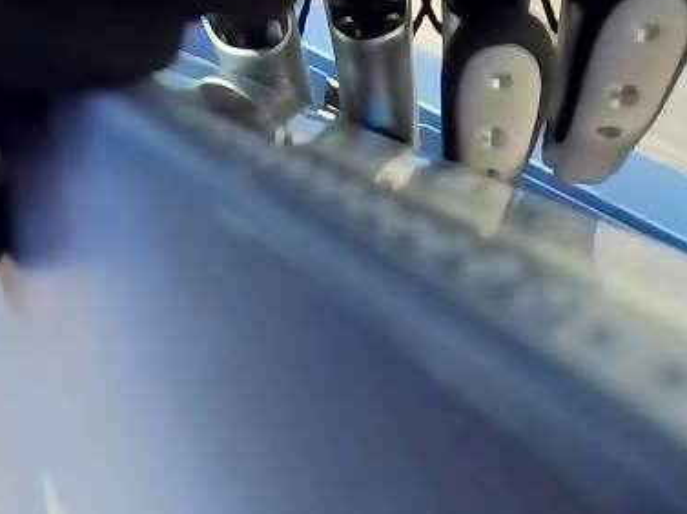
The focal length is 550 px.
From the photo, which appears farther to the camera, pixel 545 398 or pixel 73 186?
pixel 73 186

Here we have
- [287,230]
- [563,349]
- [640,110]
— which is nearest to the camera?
[563,349]

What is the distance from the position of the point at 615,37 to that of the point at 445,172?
0.095 feet

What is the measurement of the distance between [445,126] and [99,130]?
0.048 metres

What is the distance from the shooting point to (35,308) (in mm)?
97

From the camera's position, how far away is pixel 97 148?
7.2cm

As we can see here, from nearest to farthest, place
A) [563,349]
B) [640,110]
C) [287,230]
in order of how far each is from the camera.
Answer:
[563,349] < [287,230] < [640,110]

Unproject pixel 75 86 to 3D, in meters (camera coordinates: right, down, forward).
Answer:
(-0.030, -0.019, 0.069)

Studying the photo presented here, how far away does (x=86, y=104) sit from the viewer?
72mm

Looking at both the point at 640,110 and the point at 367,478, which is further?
the point at 640,110

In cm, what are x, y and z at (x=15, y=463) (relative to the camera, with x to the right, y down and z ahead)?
(-7.4, 4.7, 13.3)

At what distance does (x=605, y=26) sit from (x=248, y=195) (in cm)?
4.9

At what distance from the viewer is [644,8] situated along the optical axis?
0.064 meters

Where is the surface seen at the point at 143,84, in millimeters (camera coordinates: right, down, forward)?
(-24, -20, 70)

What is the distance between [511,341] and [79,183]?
5.9 centimetres

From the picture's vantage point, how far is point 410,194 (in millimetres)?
57

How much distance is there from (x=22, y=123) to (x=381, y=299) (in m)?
0.057

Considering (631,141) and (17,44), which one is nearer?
(17,44)

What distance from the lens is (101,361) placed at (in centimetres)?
8.9

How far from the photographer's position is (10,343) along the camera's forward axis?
106 millimetres

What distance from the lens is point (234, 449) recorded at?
2.66 inches

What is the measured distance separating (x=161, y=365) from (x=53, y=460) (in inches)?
2.24

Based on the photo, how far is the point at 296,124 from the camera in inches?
2.61
